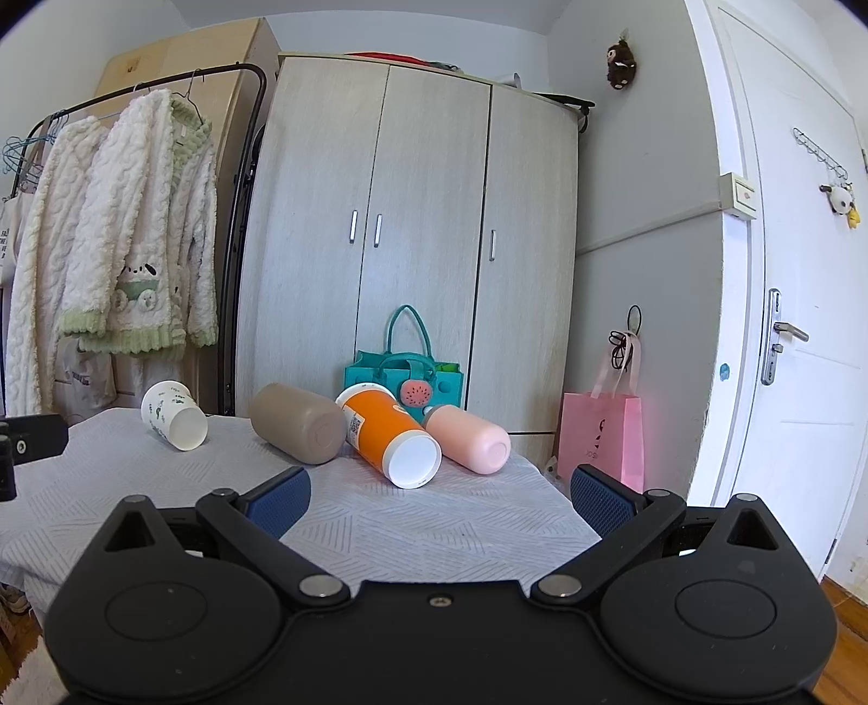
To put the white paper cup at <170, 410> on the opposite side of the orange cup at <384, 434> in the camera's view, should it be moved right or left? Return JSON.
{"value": "right"}
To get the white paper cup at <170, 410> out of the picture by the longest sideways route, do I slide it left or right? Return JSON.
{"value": "right"}
